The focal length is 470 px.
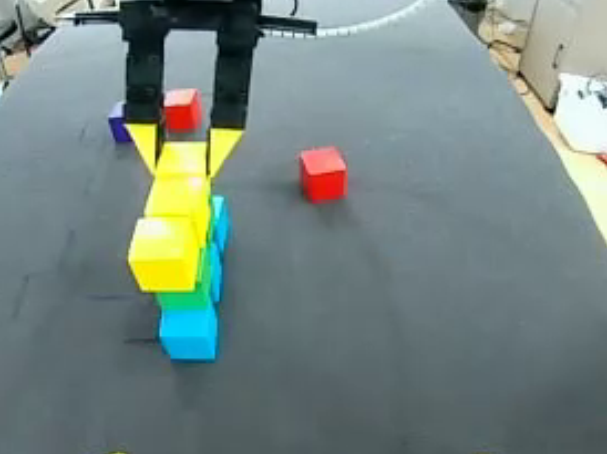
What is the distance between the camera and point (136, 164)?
42.3cm

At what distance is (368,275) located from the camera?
0.333m

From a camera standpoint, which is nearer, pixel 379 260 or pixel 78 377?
pixel 78 377

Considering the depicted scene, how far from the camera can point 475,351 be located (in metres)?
0.291

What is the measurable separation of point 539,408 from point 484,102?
361mm

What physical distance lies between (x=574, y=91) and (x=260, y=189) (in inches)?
72.46

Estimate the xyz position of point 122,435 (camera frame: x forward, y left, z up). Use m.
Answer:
(0.250, 0.112, -0.125)

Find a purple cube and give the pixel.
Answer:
(118, 125)

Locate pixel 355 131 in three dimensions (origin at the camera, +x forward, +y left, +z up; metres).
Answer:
(0.454, -0.051, 0.095)

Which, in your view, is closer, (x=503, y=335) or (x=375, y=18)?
(x=503, y=335)

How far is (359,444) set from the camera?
249 mm

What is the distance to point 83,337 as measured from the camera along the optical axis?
0.297 m

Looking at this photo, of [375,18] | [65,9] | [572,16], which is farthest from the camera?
[65,9]

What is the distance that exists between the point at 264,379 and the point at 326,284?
8.4cm

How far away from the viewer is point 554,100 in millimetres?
1827

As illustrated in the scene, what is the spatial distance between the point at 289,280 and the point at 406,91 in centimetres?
29.2

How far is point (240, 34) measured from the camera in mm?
238

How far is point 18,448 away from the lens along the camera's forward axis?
0.238m
